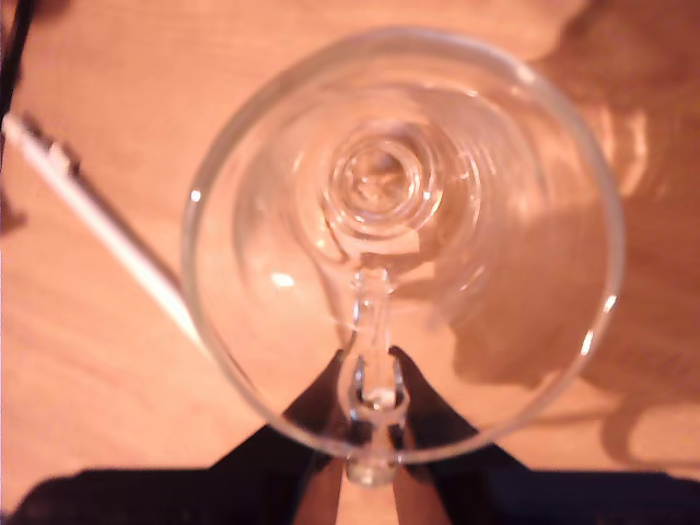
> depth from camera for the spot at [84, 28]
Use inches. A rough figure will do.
Somewhere near 8 in.
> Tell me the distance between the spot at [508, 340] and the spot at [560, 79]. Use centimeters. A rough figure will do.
They're about 10 cm apart.
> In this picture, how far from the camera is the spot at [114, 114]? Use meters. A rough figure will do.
I'd estimate 0.20 m.
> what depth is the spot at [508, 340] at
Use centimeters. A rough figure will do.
About 19 cm from the camera.
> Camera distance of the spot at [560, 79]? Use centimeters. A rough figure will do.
I'd say 17 cm.
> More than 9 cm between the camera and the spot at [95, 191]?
Yep
